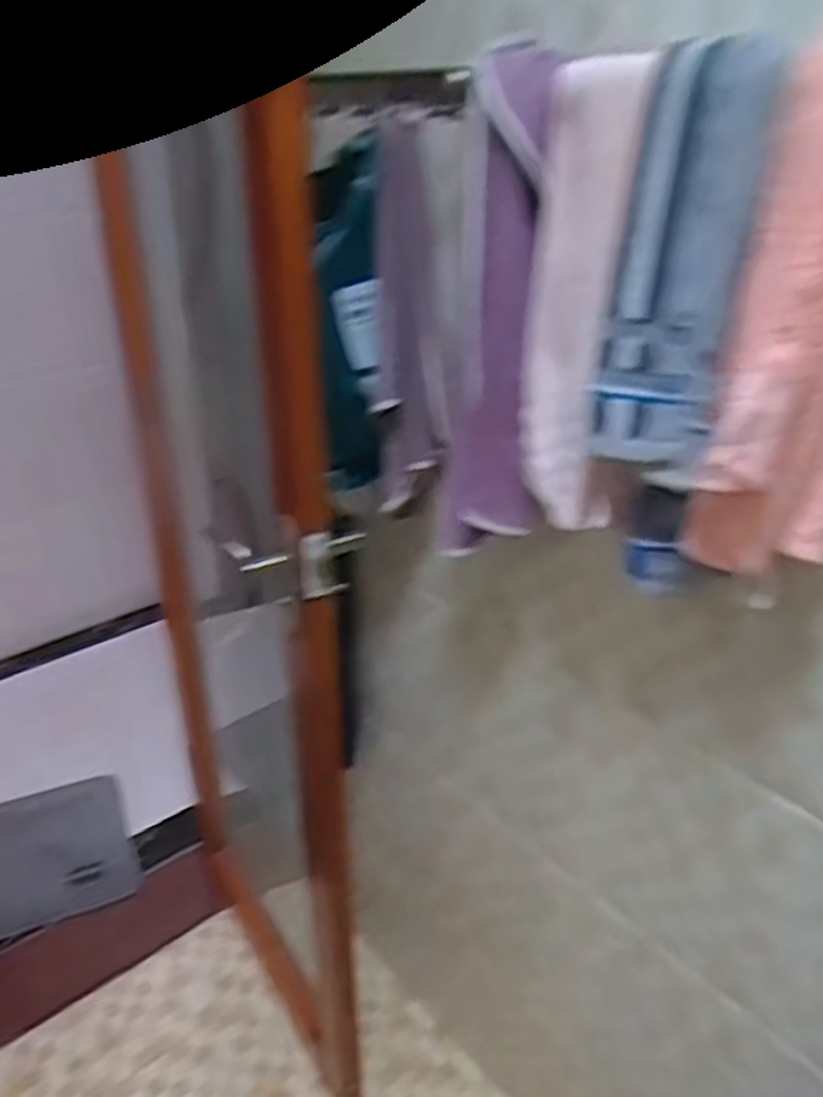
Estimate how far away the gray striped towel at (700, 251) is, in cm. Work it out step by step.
Edge pixels: (733, 35), (643, 467)
Real span ~ 31.0 cm
Apparent span = sqrt((733 - 643)**2 + (467 - 35)**2) = 441 px
Focal length ~ 860 px
Distance = focal length * real span / apparent span = 860 * 31.0 / 441 = 60.5 cm
